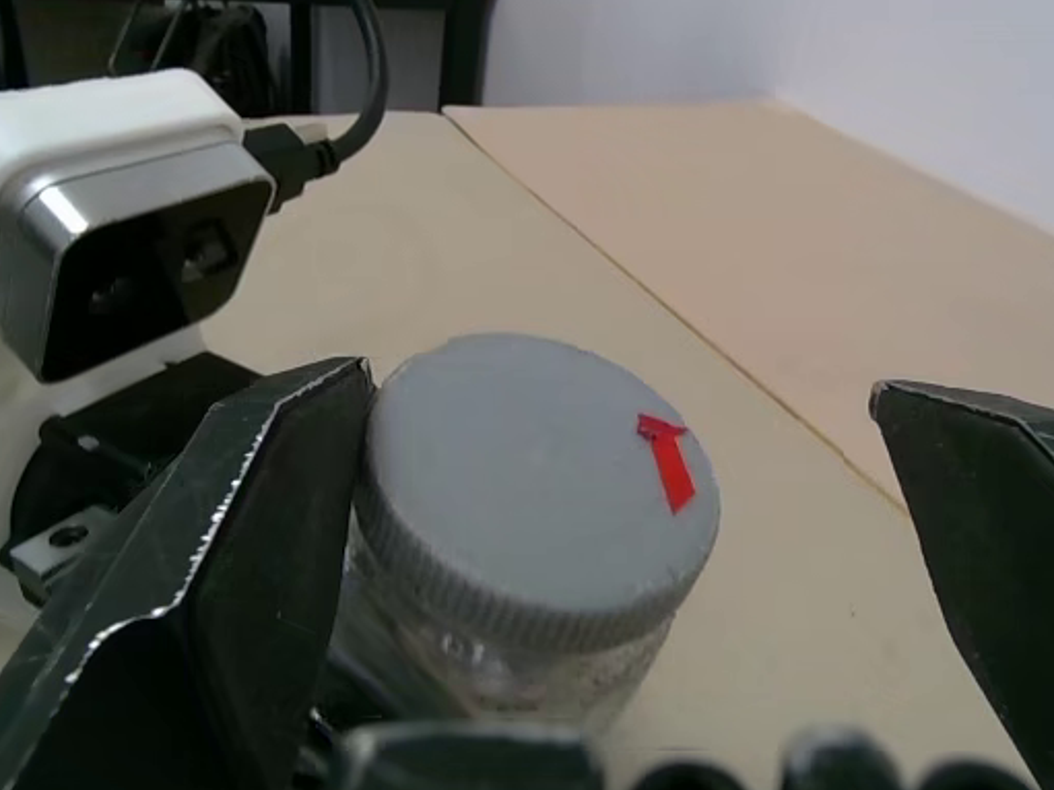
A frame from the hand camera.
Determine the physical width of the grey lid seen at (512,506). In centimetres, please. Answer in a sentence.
From the image, the width of the grey lid seen at (512,506) is estimated at 4.0 cm.
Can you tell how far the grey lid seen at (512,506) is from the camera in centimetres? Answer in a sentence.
In camera coordinates, the grey lid seen at (512,506) has a depth of 8.9 cm.
